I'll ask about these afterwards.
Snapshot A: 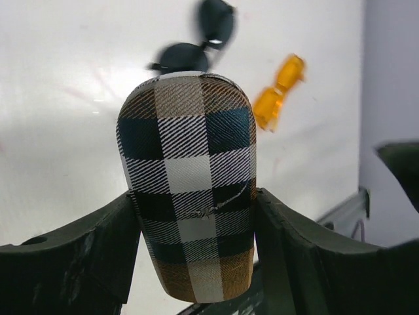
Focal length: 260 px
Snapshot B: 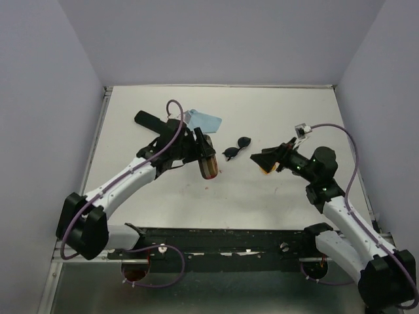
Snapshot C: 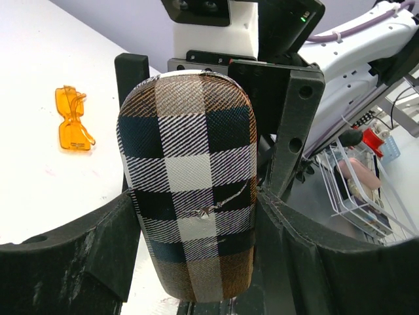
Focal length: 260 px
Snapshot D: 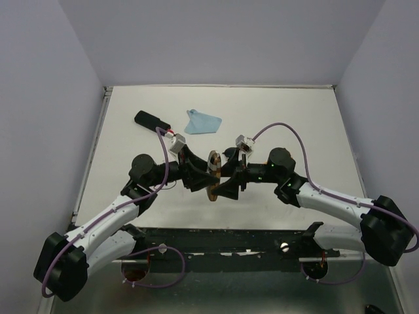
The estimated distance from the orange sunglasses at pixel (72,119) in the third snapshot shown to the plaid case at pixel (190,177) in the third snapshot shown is 40.9 cm.
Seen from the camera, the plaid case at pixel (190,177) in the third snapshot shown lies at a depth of 11.0 cm.
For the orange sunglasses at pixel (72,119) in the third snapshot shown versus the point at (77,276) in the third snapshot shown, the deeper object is the orange sunglasses at pixel (72,119) in the third snapshot shown.
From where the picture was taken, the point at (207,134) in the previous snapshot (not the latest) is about 10.2 cm away.
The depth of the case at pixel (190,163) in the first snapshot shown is 10.7 cm.
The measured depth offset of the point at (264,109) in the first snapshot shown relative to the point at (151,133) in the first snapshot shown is 28.9 cm.
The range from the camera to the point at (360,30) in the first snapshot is 59.0 cm.
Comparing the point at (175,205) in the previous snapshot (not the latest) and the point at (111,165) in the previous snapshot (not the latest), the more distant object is the point at (111,165) in the previous snapshot (not the latest).
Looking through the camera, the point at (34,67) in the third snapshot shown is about 47.7 cm away.
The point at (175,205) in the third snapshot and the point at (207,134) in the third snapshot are 3.6 cm apart.
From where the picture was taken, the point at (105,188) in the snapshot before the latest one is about 40.0 cm away.
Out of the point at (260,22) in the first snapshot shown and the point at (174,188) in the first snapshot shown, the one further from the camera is the point at (260,22) in the first snapshot shown.
